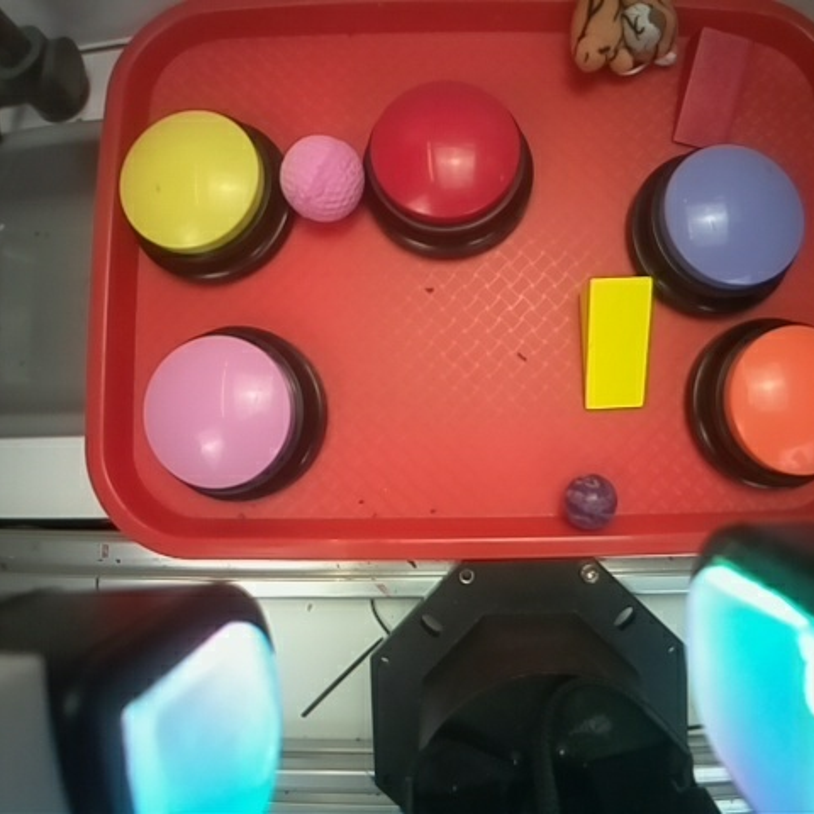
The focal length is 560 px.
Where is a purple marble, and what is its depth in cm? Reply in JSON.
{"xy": [590, 499], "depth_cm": 27.0}
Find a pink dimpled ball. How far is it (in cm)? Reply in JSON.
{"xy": [323, 178], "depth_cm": 25.9}
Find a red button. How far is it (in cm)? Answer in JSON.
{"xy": [448, 156], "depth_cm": 25.6}
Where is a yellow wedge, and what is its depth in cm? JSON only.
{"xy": [616, 340], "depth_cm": 27.6}
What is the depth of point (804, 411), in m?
0.254
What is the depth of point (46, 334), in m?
0.293
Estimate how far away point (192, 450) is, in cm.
25.0
